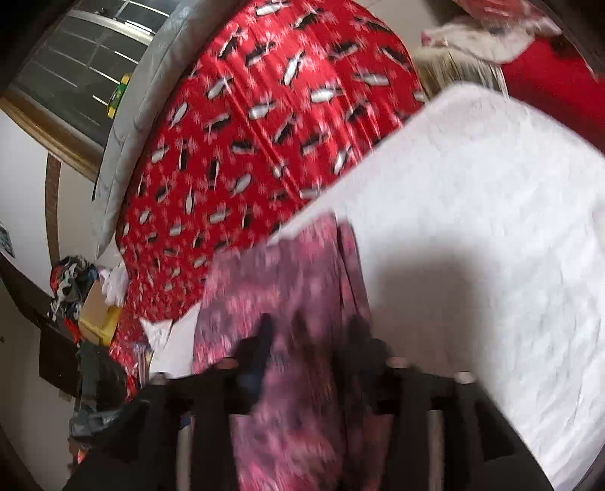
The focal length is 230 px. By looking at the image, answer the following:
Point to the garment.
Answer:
[287,287]

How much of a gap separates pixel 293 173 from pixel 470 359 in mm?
356

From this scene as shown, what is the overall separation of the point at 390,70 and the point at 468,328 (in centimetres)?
35.2

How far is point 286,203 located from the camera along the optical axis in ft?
1.345

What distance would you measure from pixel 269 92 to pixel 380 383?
1.177 feet

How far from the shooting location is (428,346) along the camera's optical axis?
0.120m

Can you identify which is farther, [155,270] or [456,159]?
[155,270]

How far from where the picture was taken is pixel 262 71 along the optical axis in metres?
0.249

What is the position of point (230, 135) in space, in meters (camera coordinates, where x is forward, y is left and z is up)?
(0.315, 0.119, 0.192)

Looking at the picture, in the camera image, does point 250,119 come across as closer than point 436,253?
No

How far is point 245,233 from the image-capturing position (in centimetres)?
45.6

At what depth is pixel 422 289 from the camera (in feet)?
0.467

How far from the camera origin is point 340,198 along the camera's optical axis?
0.917 ft

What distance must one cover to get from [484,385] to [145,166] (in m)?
0.525

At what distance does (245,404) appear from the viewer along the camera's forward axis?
0.238 feet

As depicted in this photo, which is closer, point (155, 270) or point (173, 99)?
point (173, 99)

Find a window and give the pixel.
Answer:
[76, 68]

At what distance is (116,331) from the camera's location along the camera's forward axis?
0.821 m

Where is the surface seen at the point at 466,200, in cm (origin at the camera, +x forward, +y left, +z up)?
(14.1, -12.1, 4.3)
